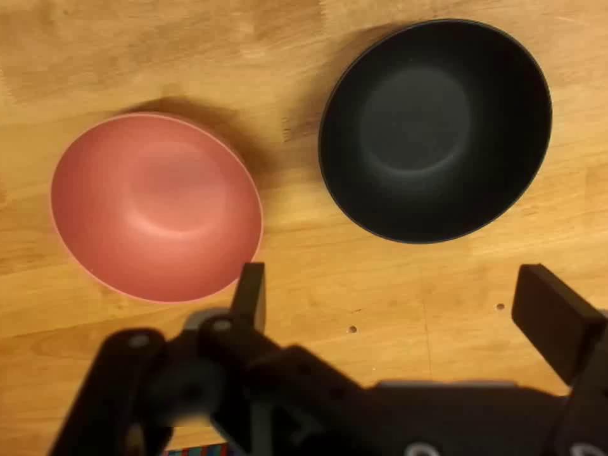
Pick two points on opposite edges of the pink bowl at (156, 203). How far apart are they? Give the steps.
Physical span ≈ 16.0 cm
Edge pixels: (101, 281), (211, 135)
Span in the image = √((211 − 101)² + (281 − 135)²) = 183 px
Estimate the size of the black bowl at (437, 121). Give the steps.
Physical span ≈ 16.7 cm
Edge pixels: (330, 192), (540, 70)
Span in the image = √((540 − 330)² + (192 − 70)²) = 243 px
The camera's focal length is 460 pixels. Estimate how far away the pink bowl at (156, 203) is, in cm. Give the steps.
Distance from the camera = focal length × physical span / span in the image = 460 × 16.0 / 183 = 40.2 cm
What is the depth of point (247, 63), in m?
0.381
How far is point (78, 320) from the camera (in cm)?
50.7
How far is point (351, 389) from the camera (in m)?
0.086
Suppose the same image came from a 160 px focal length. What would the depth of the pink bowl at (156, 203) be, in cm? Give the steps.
Distance from the camera = focal length × physical span / span in the image = 160 × 16.0 / 183 = 14.0 cm
